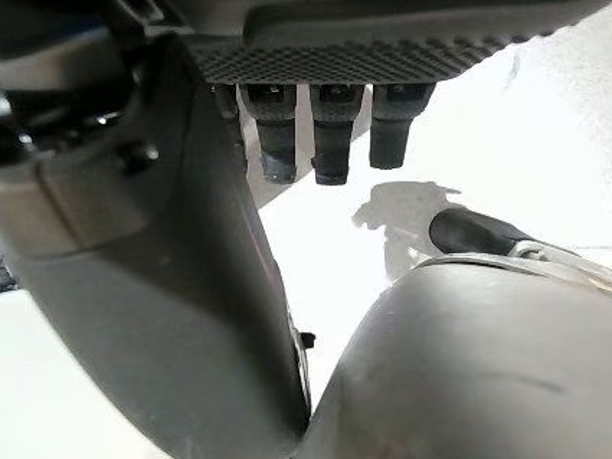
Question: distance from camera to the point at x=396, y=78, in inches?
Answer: 3.3 inches

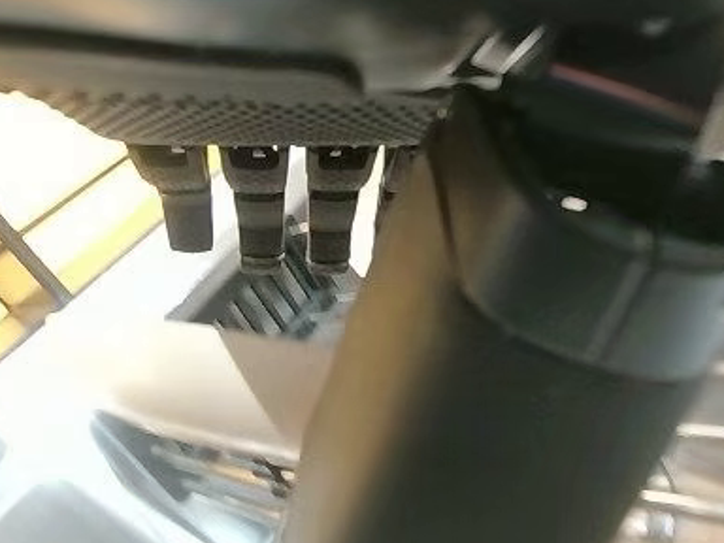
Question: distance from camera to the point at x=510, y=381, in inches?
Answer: 2.3 inches

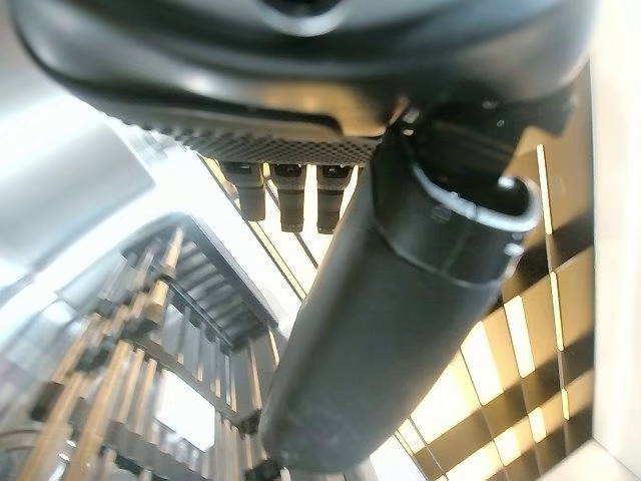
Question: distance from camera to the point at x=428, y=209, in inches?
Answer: 2.0 inches

